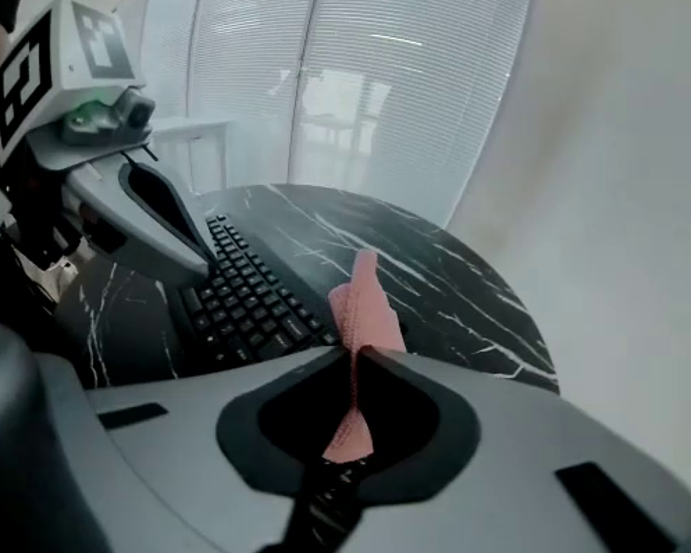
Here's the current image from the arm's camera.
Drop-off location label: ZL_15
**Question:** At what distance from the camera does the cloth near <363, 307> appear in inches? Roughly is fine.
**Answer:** 5 inches

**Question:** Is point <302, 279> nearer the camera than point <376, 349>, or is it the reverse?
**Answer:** point <376, 349>

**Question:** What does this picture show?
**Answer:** A grey and black gripper holds a piece of pink fabric near a black keyboard on a round table.

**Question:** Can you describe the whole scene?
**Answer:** A gripper in the foreground is pinching a pink cloth above a round, dark table with a black keyboard on it. Another gripper-like device with black-and-white square markers reaches in from the left. Behind the table are glass panels with blinds and a pale wall.

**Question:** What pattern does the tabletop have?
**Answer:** The tabletop has a dark marble look with white veins running across it.

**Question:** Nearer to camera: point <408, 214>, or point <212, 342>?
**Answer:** point <212, 342>

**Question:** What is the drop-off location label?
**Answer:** The drop-off location label is ZL_15.

